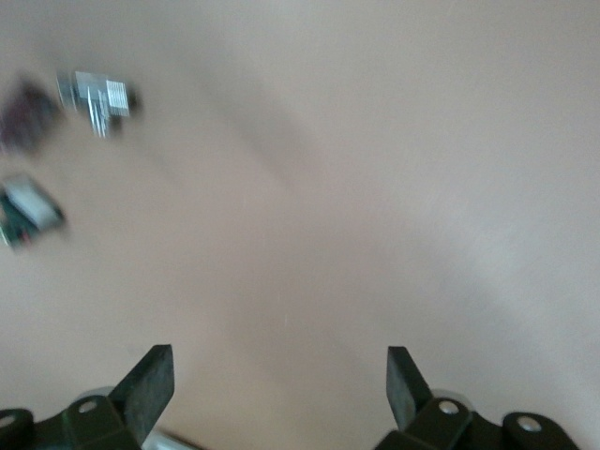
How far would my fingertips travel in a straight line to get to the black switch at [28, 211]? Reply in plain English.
About 11.9 in straight-line.
